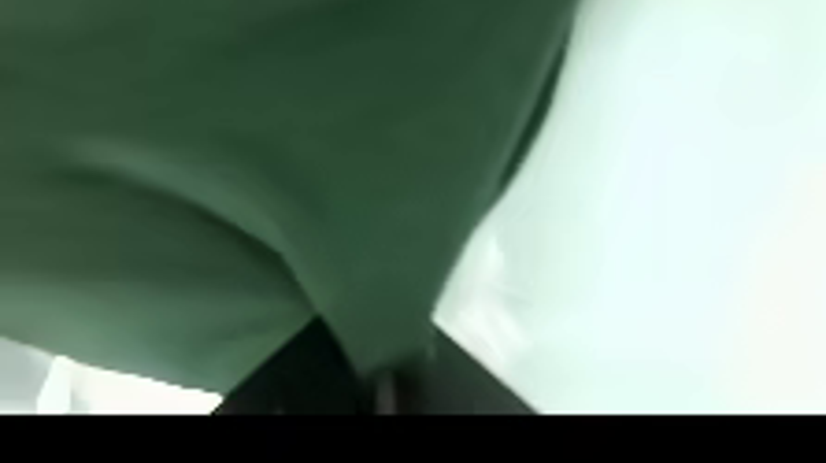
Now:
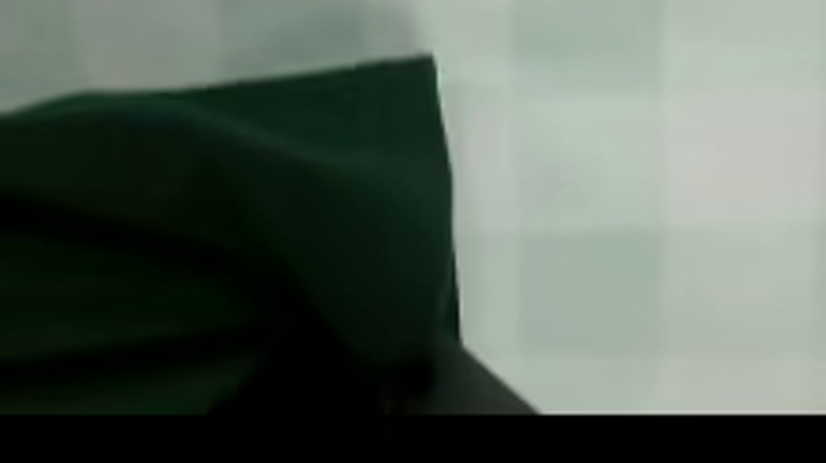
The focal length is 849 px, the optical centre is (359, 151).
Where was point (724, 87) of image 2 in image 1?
out of view
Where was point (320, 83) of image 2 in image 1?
out of view
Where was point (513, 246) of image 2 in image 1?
out of view
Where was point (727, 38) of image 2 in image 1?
out of view
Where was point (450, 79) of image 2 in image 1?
out of view
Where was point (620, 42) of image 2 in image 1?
out of view
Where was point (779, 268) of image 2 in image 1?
out of view
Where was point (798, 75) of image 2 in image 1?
out of view
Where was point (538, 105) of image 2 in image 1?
out of view
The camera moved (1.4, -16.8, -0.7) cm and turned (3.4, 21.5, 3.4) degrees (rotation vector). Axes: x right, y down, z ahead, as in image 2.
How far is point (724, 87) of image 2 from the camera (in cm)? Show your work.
In image 1: out of view, so can't triangulate
Depth ≈ 23.1 cm
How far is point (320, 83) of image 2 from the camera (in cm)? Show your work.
In image 1: out of view, so can't triangulate
Depth ≈ 23.8 cm
